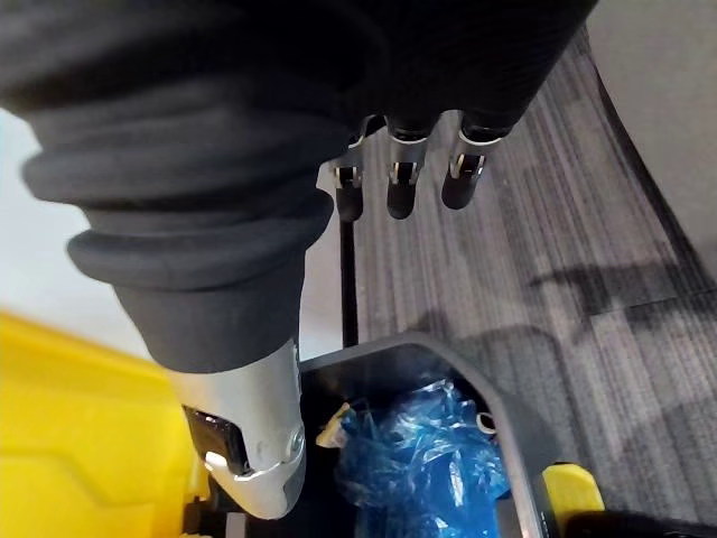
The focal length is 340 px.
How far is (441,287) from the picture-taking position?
67.6 centimetres

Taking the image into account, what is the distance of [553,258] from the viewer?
0.571m

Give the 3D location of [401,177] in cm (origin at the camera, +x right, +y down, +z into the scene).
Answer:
(2.5, -4.9, 16.3)

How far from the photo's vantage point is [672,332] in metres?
0.456

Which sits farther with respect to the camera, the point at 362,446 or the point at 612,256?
the point at 612,256

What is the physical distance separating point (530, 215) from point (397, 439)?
487 millimetres

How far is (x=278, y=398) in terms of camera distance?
6.9 cm

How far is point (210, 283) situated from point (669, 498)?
608 millimetres

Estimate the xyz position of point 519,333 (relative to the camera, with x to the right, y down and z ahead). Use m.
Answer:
(0.282, 0.088, 0.570)

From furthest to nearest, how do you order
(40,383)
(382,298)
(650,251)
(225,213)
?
1. (382,298)
2. (650,251)
3. (40,383)
4. (225,213)

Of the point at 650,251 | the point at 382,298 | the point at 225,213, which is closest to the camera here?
the point at 225,213

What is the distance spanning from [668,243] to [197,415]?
64.4 centimetres

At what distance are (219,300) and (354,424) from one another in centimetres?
31.1

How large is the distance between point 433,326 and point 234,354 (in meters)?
0.632

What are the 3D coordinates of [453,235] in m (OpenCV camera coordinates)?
(0.210, -0.092, 0.694)

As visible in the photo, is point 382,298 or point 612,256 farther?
point 382,298

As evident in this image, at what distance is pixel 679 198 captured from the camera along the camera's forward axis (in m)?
0.487

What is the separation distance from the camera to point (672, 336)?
0.455 meters

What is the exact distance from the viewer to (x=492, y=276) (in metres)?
0.623

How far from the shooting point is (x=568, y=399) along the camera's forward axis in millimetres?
504

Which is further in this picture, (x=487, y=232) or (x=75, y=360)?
(x=487, y=232)

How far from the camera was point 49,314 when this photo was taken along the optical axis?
0.993ft

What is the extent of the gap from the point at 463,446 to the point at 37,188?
0.315m
